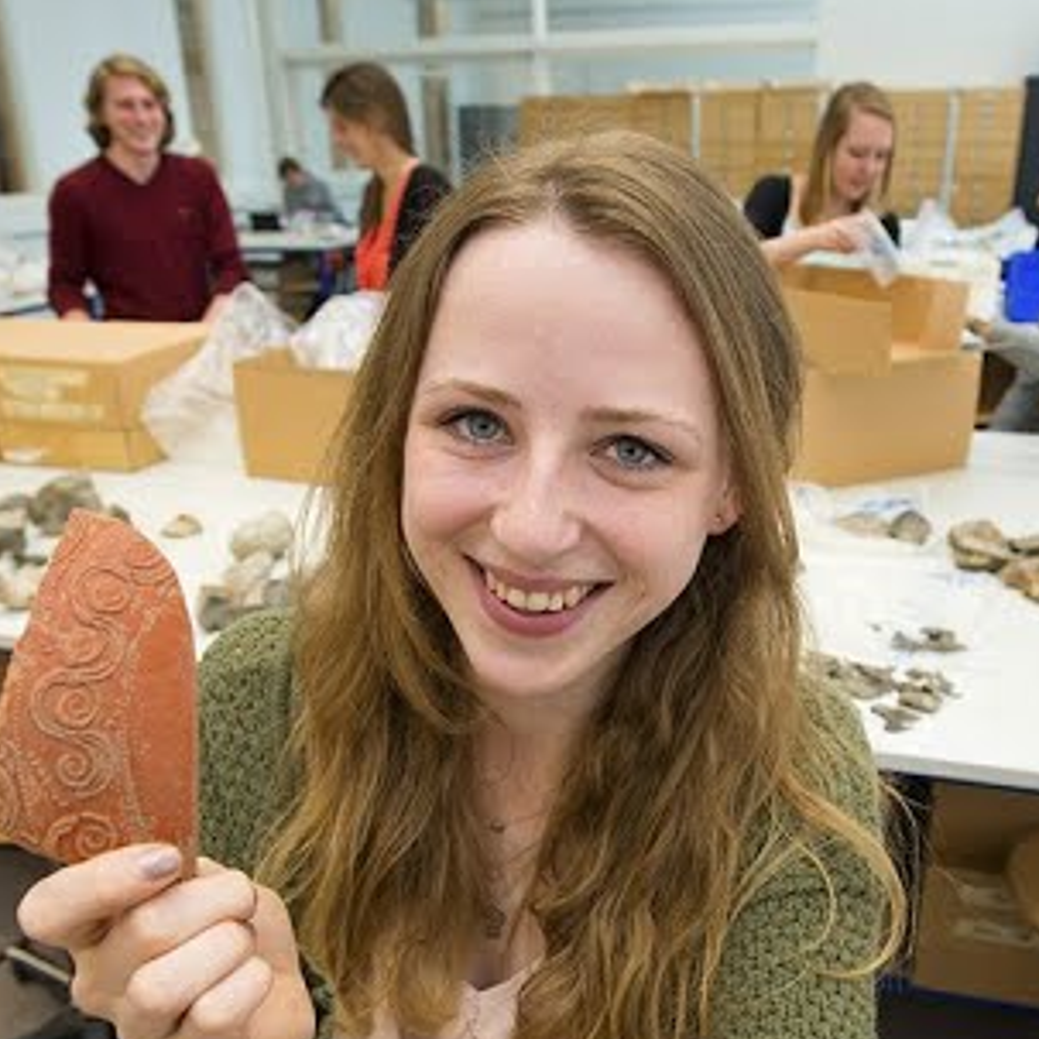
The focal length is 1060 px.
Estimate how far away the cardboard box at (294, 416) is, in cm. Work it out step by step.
Opposite edges: (285, 350), (285, 481)
Actual size ≈ 30.2 cm
Size in pixels = 481 - 350 = 131 px
Depth = focal length × actual size / size in pixels = 1060 × 30.2 / 131 = 244.4 cm
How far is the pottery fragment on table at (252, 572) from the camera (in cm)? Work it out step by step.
Opposite edges: (281, 512), (211, 635)
Actual size ≈ 24.9 cm
Size in pixels = √((281 - 211)² + (635 - 512)²) = 142 px
Depth = focal length × actual size / size in pixels = 1060 × 24.9 / 142 = 185.9 cm
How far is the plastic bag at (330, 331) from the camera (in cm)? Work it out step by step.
Opposite edges: (288, 349), (385, 295)
Actual size ≈ 25.2 cm
Size in pixels = √((385 - 288)² + (349 - 295)²) = 111 px
Depth = focal length × actual size / size in pixels = 1060 × 25.2 / 111 = 240.6 cm
